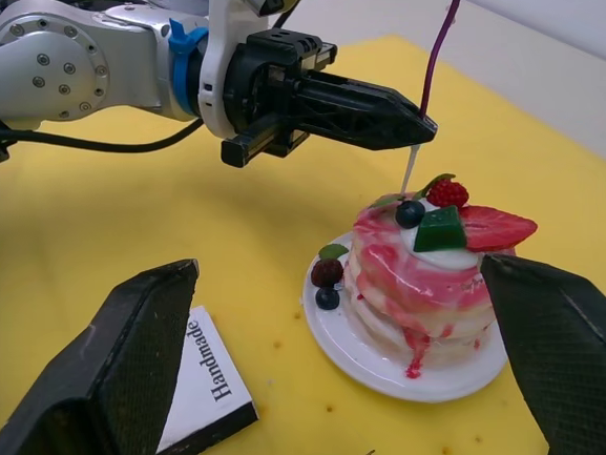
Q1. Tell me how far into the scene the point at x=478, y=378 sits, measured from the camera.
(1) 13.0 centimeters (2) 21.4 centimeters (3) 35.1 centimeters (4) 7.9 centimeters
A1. 2

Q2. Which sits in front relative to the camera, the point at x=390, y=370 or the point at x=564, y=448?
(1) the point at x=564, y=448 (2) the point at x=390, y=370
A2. 1

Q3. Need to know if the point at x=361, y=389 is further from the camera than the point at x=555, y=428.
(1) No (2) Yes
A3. 2

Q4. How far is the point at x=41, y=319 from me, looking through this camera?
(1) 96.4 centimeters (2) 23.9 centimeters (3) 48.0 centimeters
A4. 2

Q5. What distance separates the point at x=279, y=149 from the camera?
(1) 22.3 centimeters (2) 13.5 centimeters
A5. 1

